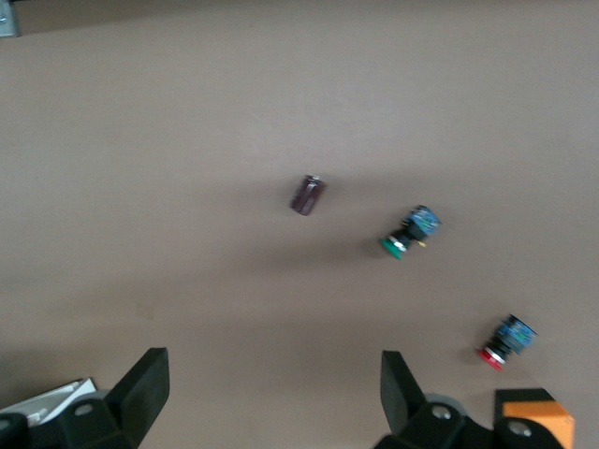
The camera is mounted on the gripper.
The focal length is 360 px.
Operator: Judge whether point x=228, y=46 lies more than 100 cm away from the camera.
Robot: no
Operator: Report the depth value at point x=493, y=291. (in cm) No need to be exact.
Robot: 53
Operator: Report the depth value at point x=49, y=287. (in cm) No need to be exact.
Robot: 57
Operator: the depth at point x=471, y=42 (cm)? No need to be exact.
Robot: 46
